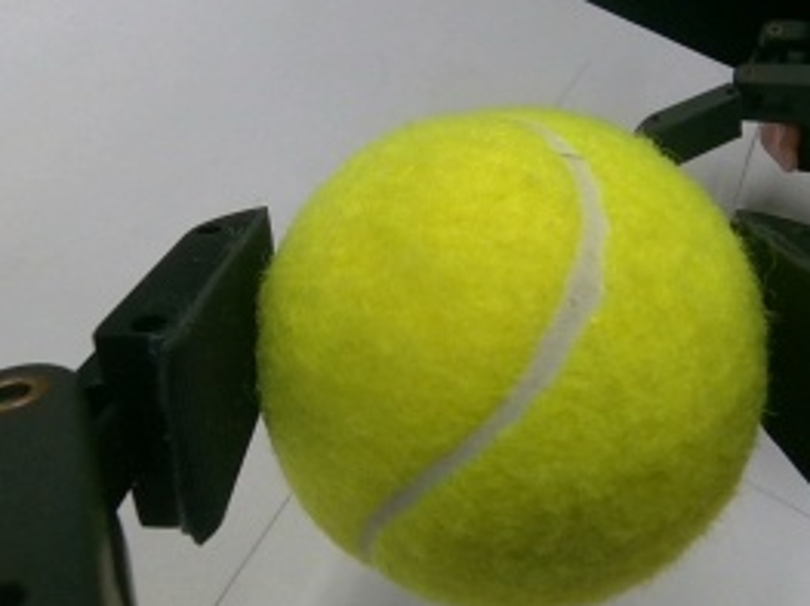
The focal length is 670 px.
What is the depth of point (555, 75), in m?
0.332
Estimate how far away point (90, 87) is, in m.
0.251
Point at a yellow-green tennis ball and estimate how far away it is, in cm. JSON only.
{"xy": [512, 349], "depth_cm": 7.1}
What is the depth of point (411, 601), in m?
0.173
